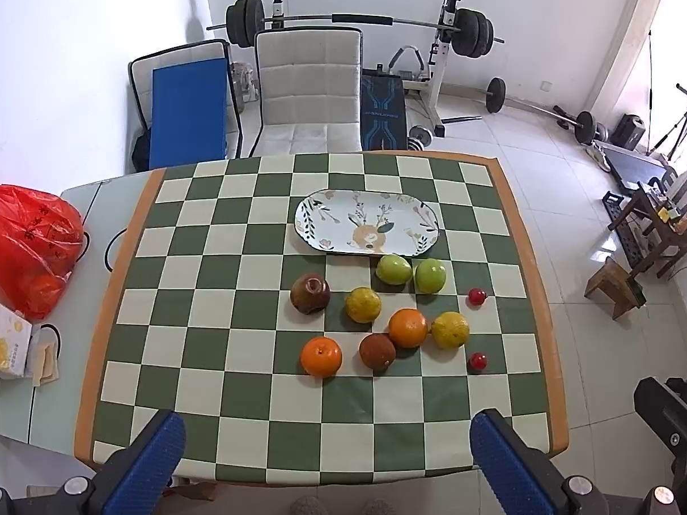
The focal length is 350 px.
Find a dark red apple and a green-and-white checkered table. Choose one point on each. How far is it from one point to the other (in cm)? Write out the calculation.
Dark red apple: at (310, 294), depth ≈ 53.9 cm
Green-and-white checkered table: at (188, 322), depth ≈ 57.6 cm
Offset in the image plane ≈ 22.2 cm
Depth offset = 57.6 - 53.9 = 3.7 cm
Distance = sqrt(offset in the image plane^2 + depth offset^2) = sqrt(22.2^2 + 3.7^2) = 22.5 cm
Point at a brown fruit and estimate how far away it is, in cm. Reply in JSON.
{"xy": [376, 350], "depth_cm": 50.5}
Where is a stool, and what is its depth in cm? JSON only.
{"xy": [613, 282], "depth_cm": 124.1}
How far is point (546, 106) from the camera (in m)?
2.100
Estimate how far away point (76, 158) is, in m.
0.793
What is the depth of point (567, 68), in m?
1.723
